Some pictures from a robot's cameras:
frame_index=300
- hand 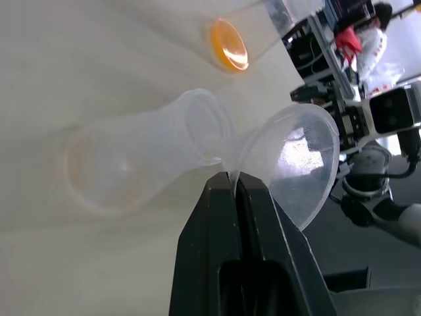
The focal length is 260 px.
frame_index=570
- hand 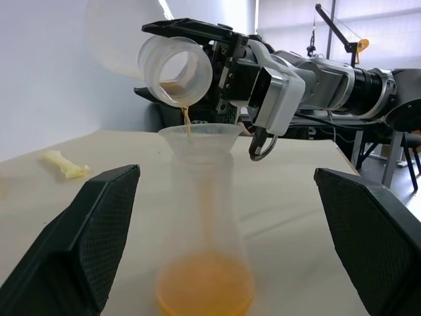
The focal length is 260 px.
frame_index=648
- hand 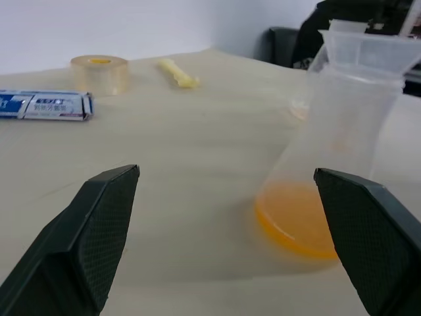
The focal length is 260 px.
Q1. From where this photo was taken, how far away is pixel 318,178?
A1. About 10.3cm

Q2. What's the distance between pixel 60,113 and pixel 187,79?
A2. About 26.6cm

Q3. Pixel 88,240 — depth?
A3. About 6.1cm

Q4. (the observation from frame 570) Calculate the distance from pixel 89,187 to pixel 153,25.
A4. About 15.8cm

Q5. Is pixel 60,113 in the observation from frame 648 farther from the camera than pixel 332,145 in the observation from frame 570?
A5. No

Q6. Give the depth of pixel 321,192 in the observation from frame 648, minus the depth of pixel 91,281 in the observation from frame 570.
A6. 3.9cm

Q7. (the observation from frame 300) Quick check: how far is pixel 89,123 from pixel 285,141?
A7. About 16.3cm

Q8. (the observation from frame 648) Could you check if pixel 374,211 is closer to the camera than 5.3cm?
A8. No

